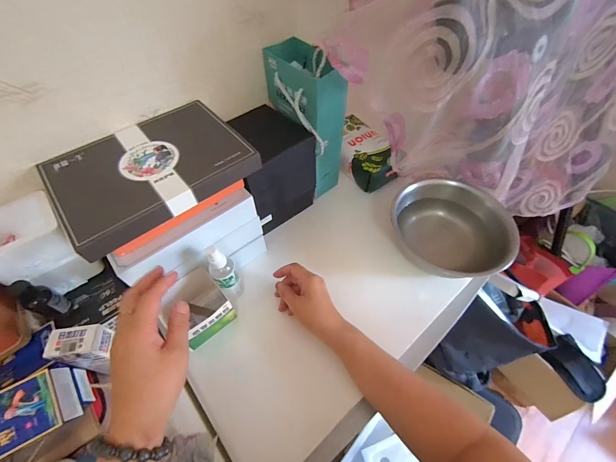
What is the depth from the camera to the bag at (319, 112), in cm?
54.5
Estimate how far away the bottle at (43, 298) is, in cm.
35.2
